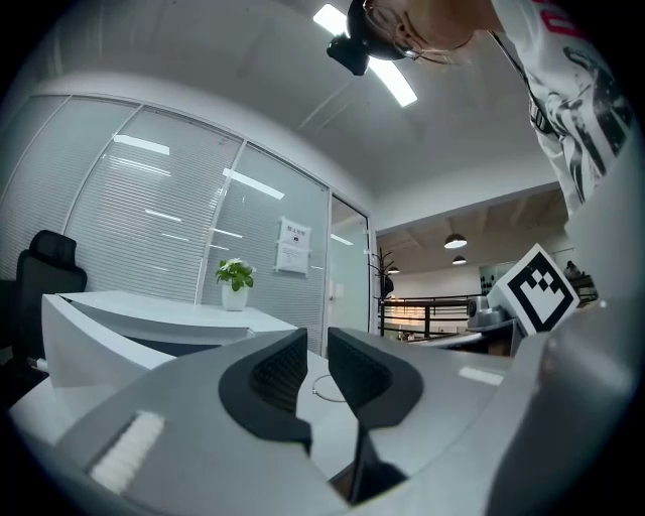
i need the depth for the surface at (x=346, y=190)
around 209.0 cm

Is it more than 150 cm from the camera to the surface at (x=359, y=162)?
yes

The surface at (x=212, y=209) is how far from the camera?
around 92.9 cm

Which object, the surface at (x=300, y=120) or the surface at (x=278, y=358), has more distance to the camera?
the surface at (x=300, y=120)

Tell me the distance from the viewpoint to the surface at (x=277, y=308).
around 116.4 cm

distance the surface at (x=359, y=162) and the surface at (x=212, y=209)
around 258.2 cm

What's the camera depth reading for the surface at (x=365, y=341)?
around 8.3 cm

